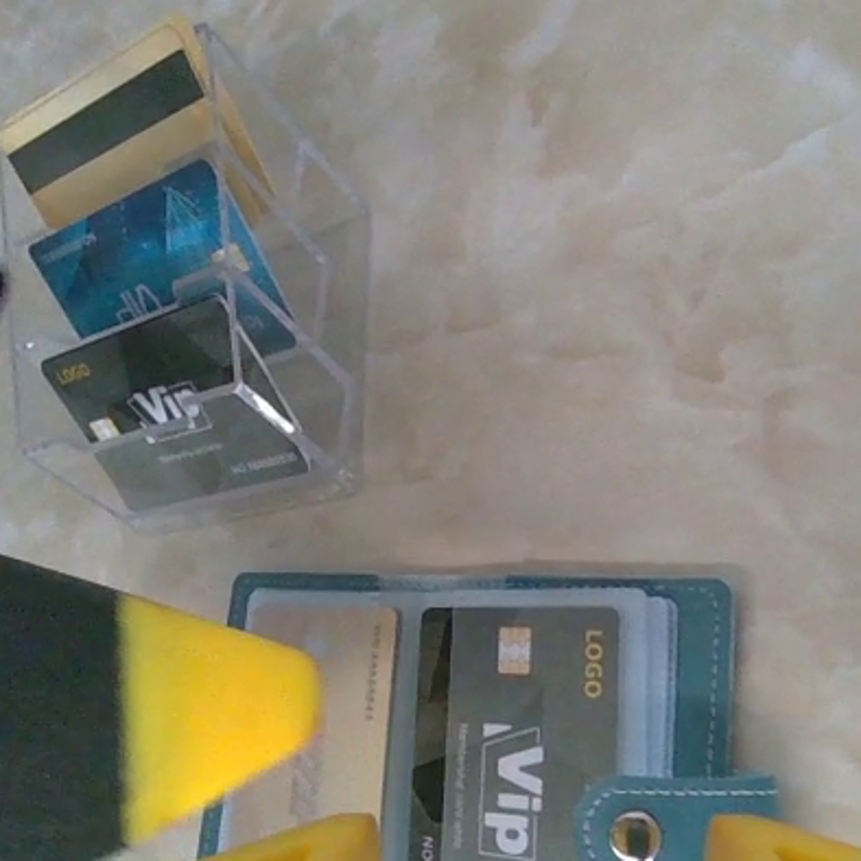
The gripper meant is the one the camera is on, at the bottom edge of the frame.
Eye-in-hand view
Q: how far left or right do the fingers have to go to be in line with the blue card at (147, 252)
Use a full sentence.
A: Measured sideways from the fingers, the position of the blue card at (147, 252) is 11.5 centimeters to the left.
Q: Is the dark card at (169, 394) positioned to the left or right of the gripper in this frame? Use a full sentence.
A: Relative to the gripper, the dark card at (169, 394) is on the left.
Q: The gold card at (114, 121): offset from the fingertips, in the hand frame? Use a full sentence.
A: The arm brings its fingertips to the gold card at (114, 121) by translating the gripper 12.4 centimeters to the left, 7.3 centimeters up and 20.9 centimeters forward.
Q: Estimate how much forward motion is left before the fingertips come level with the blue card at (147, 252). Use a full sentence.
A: The remaining forward travel before the fingers are even with the blue card at (147, 252) is 19.4 centimeters.
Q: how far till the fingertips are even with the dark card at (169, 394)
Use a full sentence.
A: For the fingertips to be even with the dark card at (169, 394), the arm must advance 18.1 centimeters.
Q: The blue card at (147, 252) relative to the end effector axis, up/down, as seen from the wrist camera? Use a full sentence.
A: In the gripper's frame, the blue card at (147, 252) sits relative to its pointing line, up or down, at 3.8 centimeters up.
